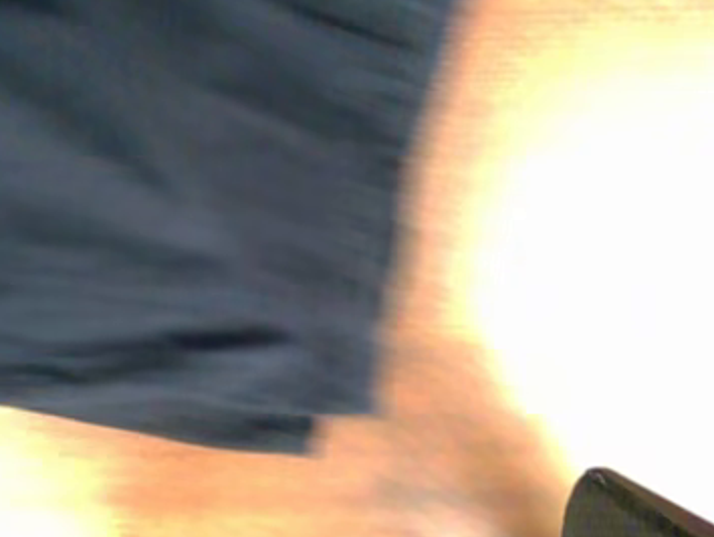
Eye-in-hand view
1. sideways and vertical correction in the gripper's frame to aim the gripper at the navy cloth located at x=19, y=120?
To center the navy cloth located at x=19, y=120 on the tool axis, the gripper moves 81 mm left and 23 mm up.
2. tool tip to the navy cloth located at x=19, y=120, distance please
The straight-line distance between the gripper tips and the navy cloth located at x=19, y=120 is 164 mm.
